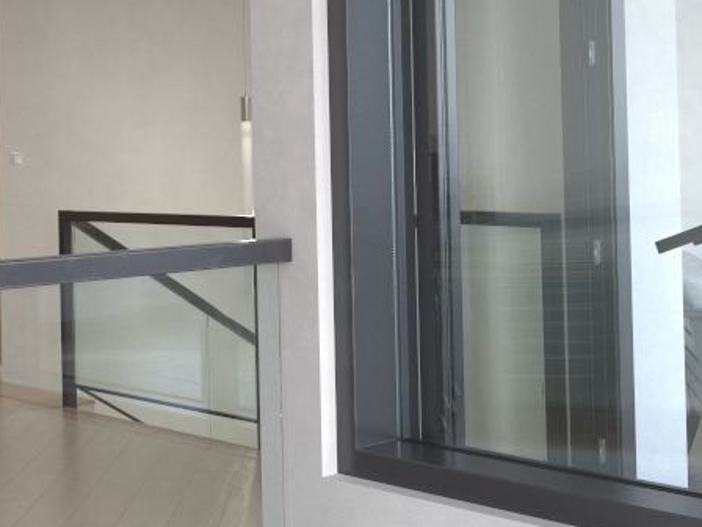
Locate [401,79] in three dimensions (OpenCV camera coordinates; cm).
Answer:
(11, -39, 296)

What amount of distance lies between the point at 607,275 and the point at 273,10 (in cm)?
93

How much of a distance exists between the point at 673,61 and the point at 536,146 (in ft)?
1.13

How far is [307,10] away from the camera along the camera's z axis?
290 centimetres

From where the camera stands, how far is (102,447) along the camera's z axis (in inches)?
106

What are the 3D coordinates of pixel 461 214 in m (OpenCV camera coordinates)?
(0.23, -0.10, 2.87)

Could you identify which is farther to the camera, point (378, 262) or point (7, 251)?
point (7, 251)

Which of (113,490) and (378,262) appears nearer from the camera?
(113,490)

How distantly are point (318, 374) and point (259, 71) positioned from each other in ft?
2.20

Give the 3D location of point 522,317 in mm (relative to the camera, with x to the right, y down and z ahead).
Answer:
(339, 105, 2776)

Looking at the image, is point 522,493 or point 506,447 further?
point 506,447

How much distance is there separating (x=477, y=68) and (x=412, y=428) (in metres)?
0.78

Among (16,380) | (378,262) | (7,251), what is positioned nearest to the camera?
(16,380)

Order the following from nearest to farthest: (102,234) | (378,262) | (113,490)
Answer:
(113,490) → (378,262) → (102,234)

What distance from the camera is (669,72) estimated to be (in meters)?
2.49

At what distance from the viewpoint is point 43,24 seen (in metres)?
8.03

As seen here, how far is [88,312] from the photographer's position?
8.74 ft

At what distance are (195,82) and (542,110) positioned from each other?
6.36 metres

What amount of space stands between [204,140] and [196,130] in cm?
8

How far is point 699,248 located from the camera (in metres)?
2.48

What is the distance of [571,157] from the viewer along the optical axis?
2662mm

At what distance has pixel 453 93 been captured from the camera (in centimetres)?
286

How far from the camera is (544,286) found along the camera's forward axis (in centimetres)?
273
